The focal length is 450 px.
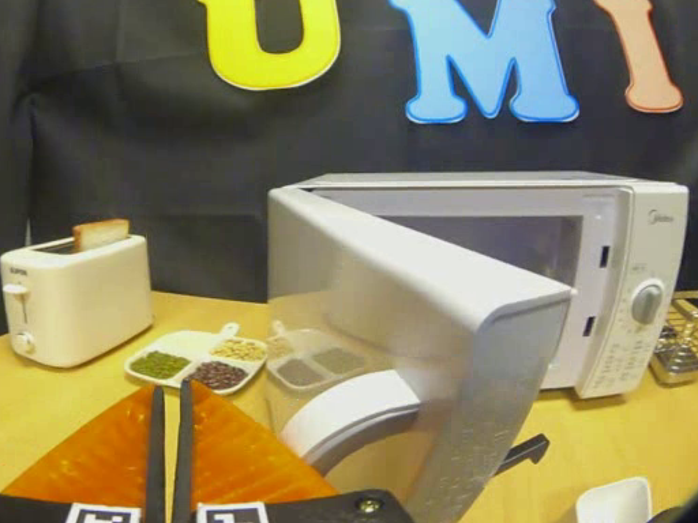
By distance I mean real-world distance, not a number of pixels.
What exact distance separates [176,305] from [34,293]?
33.7cm

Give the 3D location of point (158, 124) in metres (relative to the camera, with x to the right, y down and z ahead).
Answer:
(-0.373, -0.320, 0.802)

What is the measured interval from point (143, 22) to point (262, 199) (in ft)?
1.740

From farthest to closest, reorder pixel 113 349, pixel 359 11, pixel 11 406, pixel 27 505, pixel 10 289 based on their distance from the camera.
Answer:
pixel 359 11 > pixel 113 349 > pixel 10 289 > pixel 11 406 > pixel 27 505

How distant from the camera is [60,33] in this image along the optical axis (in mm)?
755

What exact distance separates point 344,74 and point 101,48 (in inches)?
21.68

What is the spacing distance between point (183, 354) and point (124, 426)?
1.482 ft

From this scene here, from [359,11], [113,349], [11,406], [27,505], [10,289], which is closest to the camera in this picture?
[27,505]

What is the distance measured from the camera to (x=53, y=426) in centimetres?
33.8

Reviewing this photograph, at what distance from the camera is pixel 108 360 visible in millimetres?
511

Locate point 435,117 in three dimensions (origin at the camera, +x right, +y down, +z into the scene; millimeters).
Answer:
(171, -282, 764)

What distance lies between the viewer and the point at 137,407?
0.398 ft

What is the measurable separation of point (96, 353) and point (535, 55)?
930 millimetres

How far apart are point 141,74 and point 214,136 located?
0.784 ft

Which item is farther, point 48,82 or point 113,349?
point 48,82

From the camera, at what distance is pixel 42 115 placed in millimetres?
794

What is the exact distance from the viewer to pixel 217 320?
691 millimetres

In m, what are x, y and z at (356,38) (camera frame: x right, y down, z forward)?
(0.046, -0.466, 0.748)

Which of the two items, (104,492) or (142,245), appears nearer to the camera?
(104,492)

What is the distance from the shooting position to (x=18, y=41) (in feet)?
2.302

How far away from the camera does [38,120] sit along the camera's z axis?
798 millimetres

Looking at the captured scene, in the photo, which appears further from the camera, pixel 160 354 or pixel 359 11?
pixel 359 11

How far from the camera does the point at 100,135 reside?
811 mm
